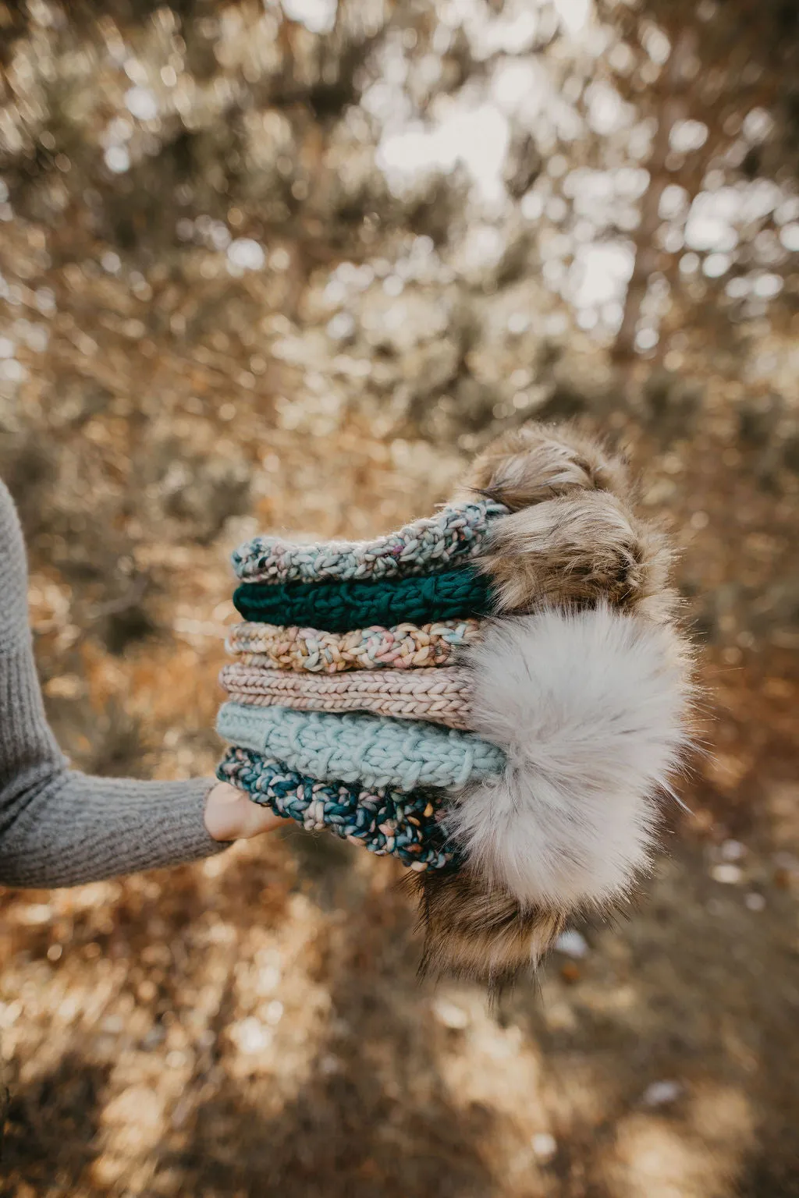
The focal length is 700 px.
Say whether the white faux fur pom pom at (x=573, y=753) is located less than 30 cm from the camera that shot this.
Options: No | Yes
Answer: No
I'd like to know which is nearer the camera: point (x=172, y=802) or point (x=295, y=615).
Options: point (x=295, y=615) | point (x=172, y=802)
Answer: point (x=295, y=615)
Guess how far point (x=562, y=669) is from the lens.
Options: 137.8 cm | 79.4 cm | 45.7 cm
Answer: 45.7 cm
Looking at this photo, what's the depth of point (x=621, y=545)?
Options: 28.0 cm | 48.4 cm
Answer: 48.4 cm
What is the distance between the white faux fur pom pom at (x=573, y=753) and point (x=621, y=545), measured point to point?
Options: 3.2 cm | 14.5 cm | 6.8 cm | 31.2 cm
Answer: 14.5 cm
